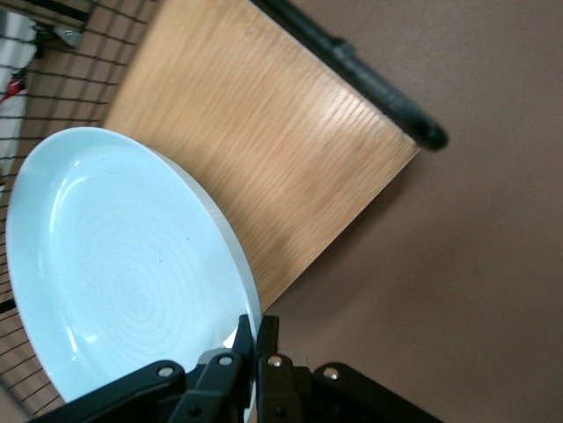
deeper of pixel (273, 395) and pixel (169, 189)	Pixel (169, 189).
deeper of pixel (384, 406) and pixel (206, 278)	Pixel (206, 278).
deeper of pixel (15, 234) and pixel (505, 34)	Pixel (505, 34).
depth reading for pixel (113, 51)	39.0 cm.
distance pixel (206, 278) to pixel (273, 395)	7.7 cm.
